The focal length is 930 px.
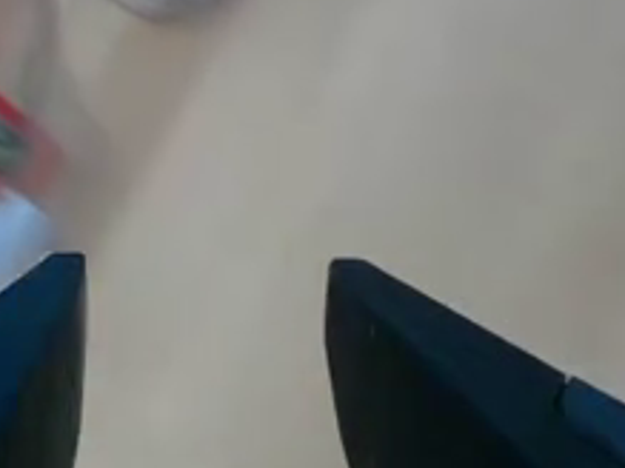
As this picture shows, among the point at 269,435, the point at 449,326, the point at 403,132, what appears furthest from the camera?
the point at 403,132

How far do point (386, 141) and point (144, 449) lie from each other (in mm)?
158

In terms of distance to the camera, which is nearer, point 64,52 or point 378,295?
point 378,295

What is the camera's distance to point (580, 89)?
40.0cm

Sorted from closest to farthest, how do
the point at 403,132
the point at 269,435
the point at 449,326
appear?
the point at 449,326 < the point at 269,435 < the point at 403,132

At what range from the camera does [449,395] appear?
0.079 m

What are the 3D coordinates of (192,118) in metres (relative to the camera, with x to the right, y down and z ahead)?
(-0.053, -0.050, 0.398)

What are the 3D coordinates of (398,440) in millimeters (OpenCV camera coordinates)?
(7, 18, 89)

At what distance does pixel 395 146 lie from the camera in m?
0.394

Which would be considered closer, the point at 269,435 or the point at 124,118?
the point at 269,435

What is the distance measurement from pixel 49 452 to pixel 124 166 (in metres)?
0.319

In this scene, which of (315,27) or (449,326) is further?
(315,27)

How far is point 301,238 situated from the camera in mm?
384

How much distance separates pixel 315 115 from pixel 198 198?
61 millimetres

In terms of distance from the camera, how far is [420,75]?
0.403m

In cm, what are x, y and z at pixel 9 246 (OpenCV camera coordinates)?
(-12.0, 0.6, 35.6)

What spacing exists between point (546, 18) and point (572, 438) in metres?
0.361

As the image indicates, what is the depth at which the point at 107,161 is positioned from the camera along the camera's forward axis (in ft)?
1.287

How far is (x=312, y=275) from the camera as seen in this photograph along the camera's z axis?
37.9 cm

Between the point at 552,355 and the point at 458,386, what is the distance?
0.304m

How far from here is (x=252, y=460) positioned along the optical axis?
361mm

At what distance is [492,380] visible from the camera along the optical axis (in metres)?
0.080

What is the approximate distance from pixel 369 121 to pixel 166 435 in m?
0.152
